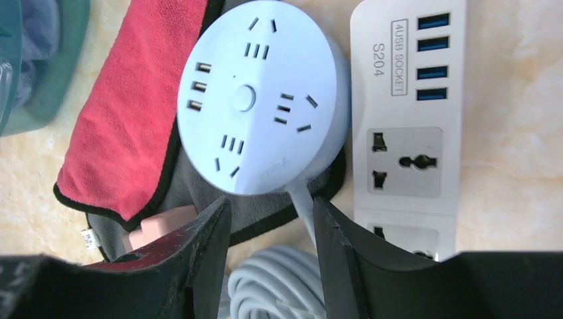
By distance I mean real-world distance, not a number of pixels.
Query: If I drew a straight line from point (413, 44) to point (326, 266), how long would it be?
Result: 104 mm
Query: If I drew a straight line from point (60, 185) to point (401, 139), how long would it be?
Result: 297 mm
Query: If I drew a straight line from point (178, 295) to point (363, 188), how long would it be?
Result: 111 mm
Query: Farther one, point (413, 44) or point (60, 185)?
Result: point (60, 185)
